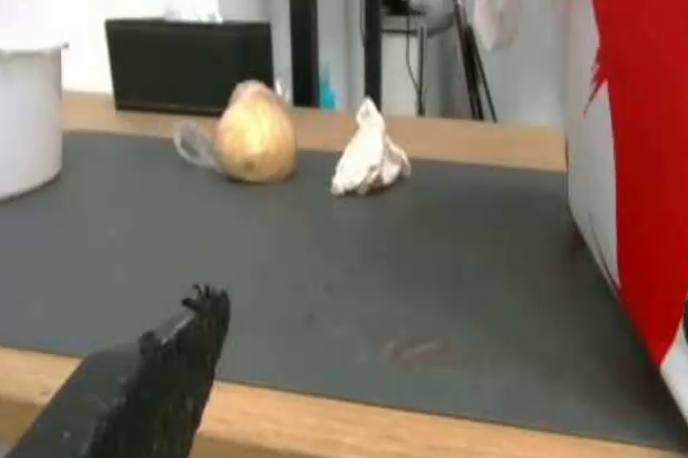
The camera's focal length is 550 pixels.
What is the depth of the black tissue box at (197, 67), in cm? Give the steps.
Actual span ≈ 22.7 cm
Edges: (110, 64), (272, 70)
Span in the image = √((272 − 110)² + (70 − 64)²) = 162 px
Distance from the camera = focal length × actual span ÷ span in the image = 550 × 22.7 ÷ 162 = 77.1 cm
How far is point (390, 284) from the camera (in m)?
0.373
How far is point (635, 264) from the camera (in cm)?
26.6
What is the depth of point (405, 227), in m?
0.457
